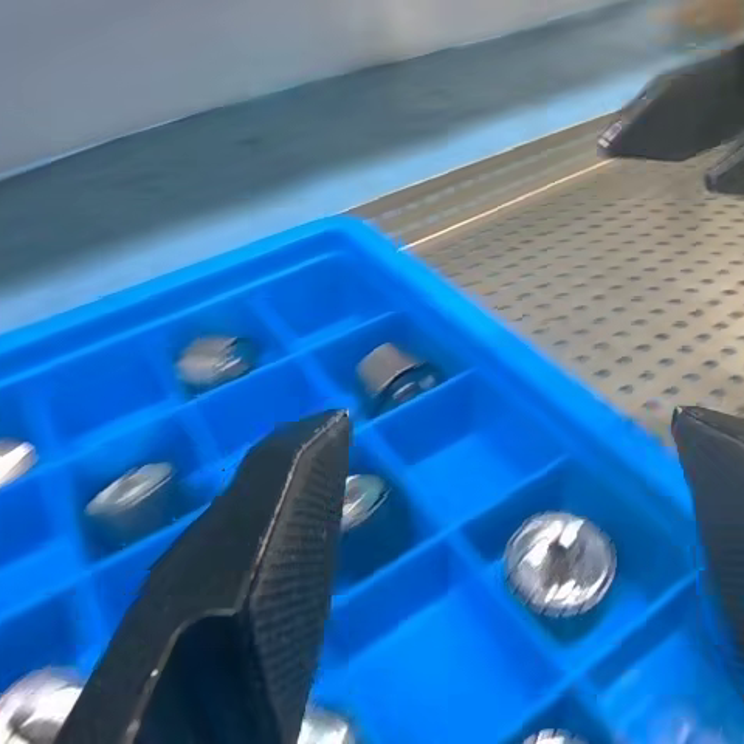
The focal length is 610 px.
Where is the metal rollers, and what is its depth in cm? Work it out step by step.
Pixel: (560, 560)
Edges: (519, 529), (600, 601)
Apparent size = √((600 - 519)² + (601 - 529)²) = 108 px
Real size ≈ 3.3 cm
Depth = focal length × real size / apparent size = 610 × 3.3 / 108 = 18.6 cm
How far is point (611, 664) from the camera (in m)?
0.169
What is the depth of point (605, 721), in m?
0.151
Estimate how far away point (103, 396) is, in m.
0.260
